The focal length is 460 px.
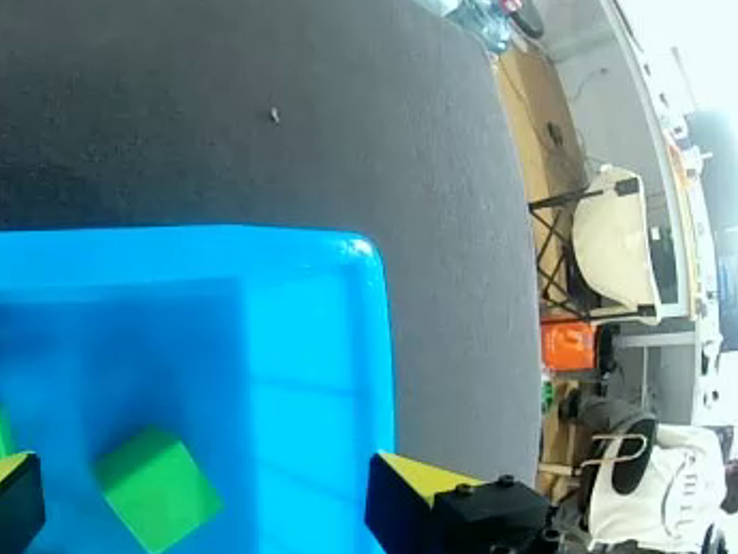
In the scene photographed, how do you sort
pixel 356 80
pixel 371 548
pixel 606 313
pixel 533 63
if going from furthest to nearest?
pixel 533 63, pixel 606 313, pixel 356 80, pixel 371 548

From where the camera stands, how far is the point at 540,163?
6.842ft

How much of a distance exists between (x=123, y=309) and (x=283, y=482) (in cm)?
8.5

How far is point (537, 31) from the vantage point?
4.451ft

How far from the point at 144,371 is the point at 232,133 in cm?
10.7

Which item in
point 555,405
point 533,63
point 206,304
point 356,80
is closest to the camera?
point 206,304

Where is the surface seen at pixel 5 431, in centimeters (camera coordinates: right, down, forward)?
(-10.3, 4.6, 9.4)

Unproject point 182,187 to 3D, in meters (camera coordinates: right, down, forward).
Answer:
(-0.072, -0.036, 0.165)

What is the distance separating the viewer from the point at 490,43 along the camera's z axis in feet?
4.068

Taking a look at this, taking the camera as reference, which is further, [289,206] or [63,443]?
[289,206]

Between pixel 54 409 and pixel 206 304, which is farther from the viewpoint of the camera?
pixel 206 304

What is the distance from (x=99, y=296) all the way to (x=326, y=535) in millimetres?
111

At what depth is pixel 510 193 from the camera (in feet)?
1.058

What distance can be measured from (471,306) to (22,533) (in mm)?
251

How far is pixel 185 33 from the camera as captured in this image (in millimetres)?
174

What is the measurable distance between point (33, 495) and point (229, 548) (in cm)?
10.0

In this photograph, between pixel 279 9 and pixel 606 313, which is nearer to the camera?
pixel 279 9

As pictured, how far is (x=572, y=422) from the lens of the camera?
2.042 meters

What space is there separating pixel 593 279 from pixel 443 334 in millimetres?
1449

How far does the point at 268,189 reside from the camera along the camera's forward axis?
191 mm

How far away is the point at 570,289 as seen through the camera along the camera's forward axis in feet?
6.393

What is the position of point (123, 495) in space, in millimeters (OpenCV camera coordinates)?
(-66, 64, 104)

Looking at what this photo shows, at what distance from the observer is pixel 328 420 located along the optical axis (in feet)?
0.432
